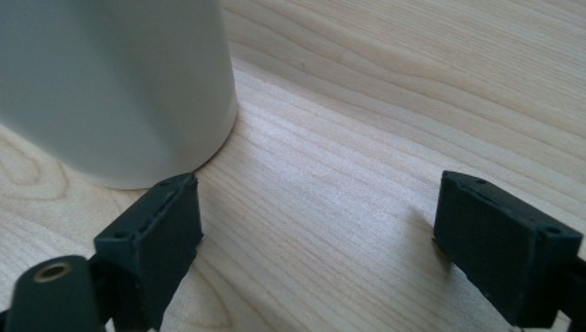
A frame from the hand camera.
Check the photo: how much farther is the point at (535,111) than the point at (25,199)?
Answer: 2.1 centimetres
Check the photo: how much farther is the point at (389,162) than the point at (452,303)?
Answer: 2.3 centimetres
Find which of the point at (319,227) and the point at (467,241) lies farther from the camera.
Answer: The point at (319,227)
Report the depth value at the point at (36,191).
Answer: 10.7 centimetres
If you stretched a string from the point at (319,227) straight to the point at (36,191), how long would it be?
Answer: 10.2 centimetres
